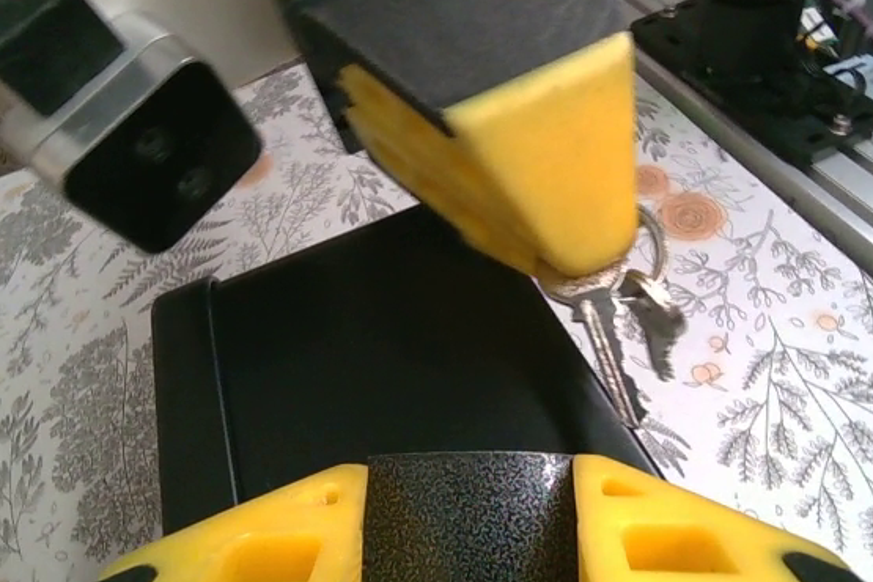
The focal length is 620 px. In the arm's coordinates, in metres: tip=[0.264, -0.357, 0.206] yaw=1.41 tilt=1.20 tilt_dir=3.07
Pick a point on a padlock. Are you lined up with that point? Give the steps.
Padlock: pixel (469, 551)
Where the gripper would land if lowered vertically: (467, 491)
Error right in the image: about 0.002 m
Error up in the image: about -0.012 m
Image right, in the arm's axes = (cos(yaw), sin(yaw)) = (cos(1.41), sin(1.41)) = (0.160, 0.987)
Image up, in the arm's axes = (-sin(yaw), cos(yaw)) = (-0.987, 0.160)
Move = error right * image right + error up * image up = 0.002 * (0.160, 0.987) + (-0.012) * (-0.987, 0.160) = (0.012, 0.000) m
New position = tip + move = (0.264, -0.357) + (0.012, 0.000) = (0.276, -0.357) m
Length of the move = sqrt(0.012^2 + 0.000^2) = 0.012 m
Lined up (within 0.02 m)? 0.012 < 0.02, so yes
